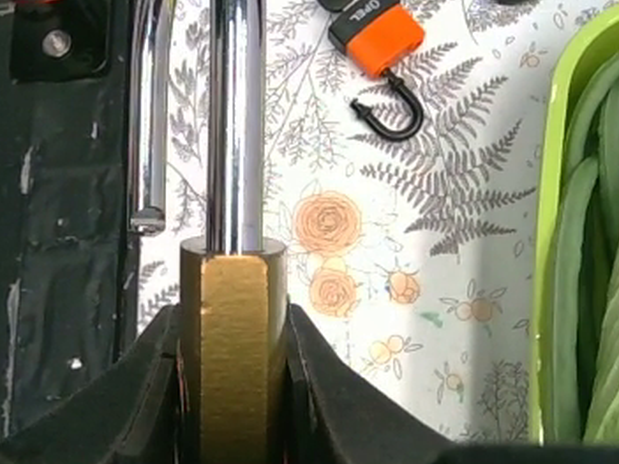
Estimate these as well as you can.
Operator: Camera distance of the spot at pixel (113, 404) (cm)?
Robot: 8.9
Operator: Say the depth of the spot at pixel (321, 279). Report lengths in cm.
Robot: 40.1
Operator: Is the spot at pixel (260, 85) or is the spot at pixel (18, 53) the farther one from the camera?
Robot: spot at pixel (18, 53)
Operator: Distance of the spot at pixel (219, 119) from the lens (cm)?
Robot: 9.9
Operator: How far does the spot at pixel (30, 415) lie from the point of view of this shot (cm)?
Robot: 38.8
Operator: Find the distance between the spot at pixel (586, 463) and the camera. Report lengths in cm.
Robot: 3.5
Operator: If I drew a straight line from the spot at pixel (586, 463) to the spot at pixel (321, 279), how long would it be (cm)?
Robot: 36.6
